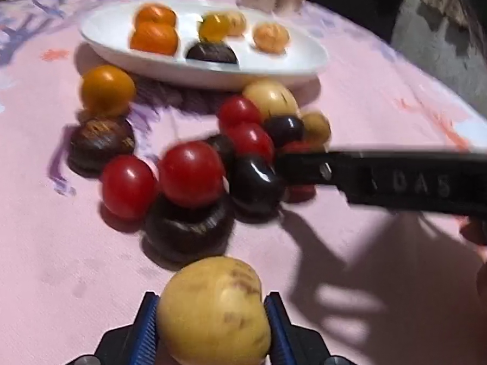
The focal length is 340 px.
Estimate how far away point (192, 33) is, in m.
0.36
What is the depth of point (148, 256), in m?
0.15
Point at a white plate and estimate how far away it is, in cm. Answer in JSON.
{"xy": [108, 27], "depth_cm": 31.1}
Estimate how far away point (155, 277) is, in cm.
14.5
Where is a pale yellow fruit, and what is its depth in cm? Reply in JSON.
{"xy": [211, 319], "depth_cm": 9.4}
